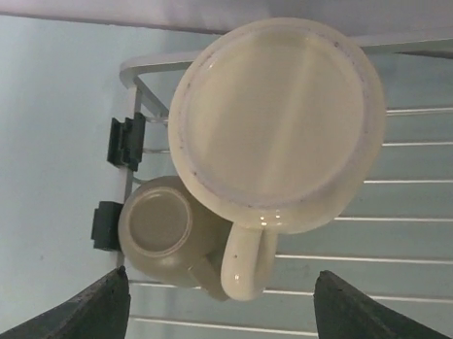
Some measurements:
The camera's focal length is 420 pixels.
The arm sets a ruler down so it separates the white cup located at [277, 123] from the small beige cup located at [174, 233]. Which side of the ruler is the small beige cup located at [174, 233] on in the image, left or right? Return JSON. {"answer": "left"}
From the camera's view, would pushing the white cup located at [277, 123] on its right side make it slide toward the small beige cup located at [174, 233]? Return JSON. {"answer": "yes"}
